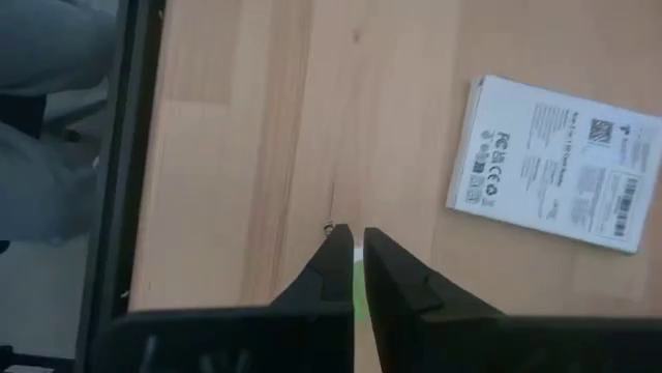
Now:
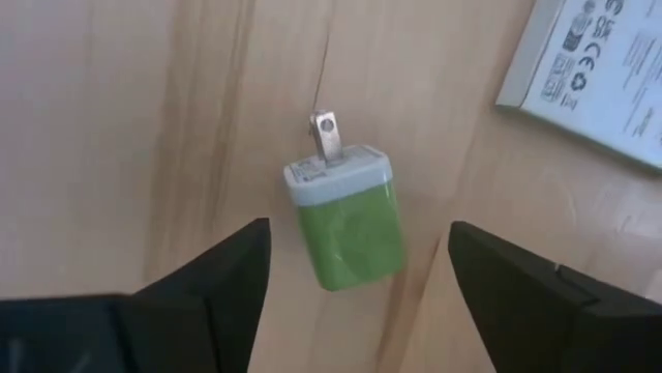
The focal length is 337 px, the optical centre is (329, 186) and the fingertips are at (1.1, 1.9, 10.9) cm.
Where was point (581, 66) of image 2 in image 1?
[490, 180]
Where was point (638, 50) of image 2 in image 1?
[529, 167]
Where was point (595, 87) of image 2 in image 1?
[504, 191]
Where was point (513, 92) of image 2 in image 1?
[451, 200]
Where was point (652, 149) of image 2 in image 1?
[566, 226]
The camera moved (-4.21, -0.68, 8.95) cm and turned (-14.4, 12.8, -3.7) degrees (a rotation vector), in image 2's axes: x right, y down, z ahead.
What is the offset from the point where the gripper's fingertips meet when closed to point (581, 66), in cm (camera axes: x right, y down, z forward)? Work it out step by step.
Match in image 1: (490, 180)
Lens distortion: small
Corrected for the turn = (490, 180) rotated by (14.4, -12.8, 3.7) degrees = (411, 104)
Disparity in x = 411 - 581 = -170 px
Pixels from centre = 411 - 329 = 82 px
Depth = (focal length * move right - pixels from centre * move ahead) / disparity = (337 * (-4.21) - 82 * 8.95) / (-170) = (-1418.77 - 733.9) / (-170) = -2152.67 / (-170) = 12.7 cm
Right of the camera ≈ 9.7 cm
Down from the camera ≈ -4.5 cm
From the fingertips = (right, down, depth) - fingertips = (9.7, -4.5, 12.7) - (1.1, 1.9, 10.9) = (8.6, -6.4, 1.8) cm
Between the fingers? no
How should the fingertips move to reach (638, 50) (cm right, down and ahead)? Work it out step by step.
Match in image 1: (529, 167)
Lens distortion: small
Corrected for the turn = (529, 167) rotated by (14.4, -12.8, 3.7) degrees = (447, 95)
Disparity in x = 447 - 638 = -191 px
Pixels from centre = 447 - 329 = 118 px
Depth = (focal length * move right - pixels from centre * move ahead) / disparity = (337 * (-4.21) - 118 * 8.95) / (-191) = (-1418.77 - 1056.1) / (-191) = -2474.87 / (-191) = 13.0 cm
Right of the camera ≈ 12.1 cm
Down from the camera ≈ -5.3 cm
From the fingertips = (right, down, depth) - fingertips = (12.1, -5.3, 13.0) - (1.1, 1.9, 10.9) = (11.0, -7.2, 2.1) cm
Between the fingers? no
